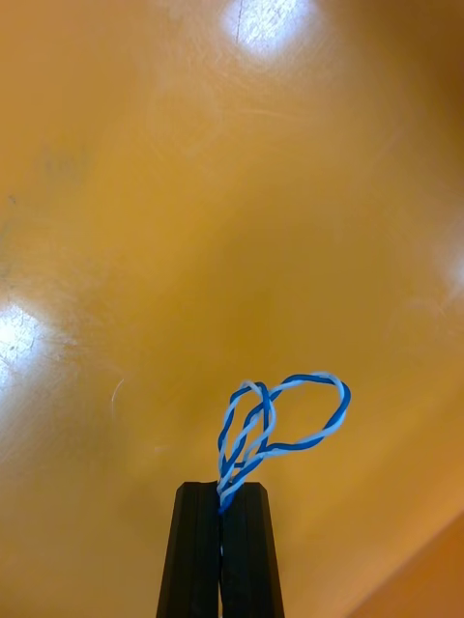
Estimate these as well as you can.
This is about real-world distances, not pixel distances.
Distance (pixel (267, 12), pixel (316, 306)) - 8.6 centimetres
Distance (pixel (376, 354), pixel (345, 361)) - 1.1 centimetres
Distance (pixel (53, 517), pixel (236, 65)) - 16.5 centimetres
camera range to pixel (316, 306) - 12.7 centimetres
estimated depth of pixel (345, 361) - 13.4 centimetres
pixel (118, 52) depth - 10.2 centimetres
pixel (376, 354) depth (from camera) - 13.4 centimetres
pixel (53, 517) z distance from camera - 14.1 centimetres
